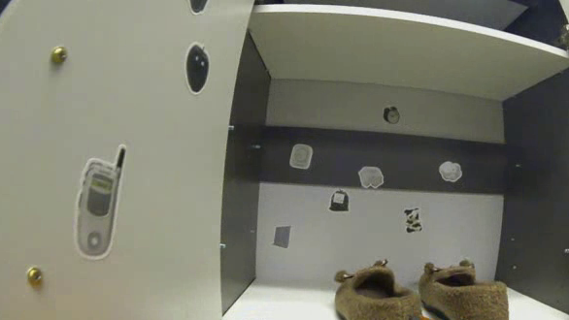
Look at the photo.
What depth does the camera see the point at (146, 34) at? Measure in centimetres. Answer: About 18.3 centimetres.
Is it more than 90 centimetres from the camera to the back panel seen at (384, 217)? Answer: No.
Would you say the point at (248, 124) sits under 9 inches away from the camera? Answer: No.
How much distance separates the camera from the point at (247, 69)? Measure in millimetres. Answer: About 488 millimetres.
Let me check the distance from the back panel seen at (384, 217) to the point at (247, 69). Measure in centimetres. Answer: About 39.7 centimetres.
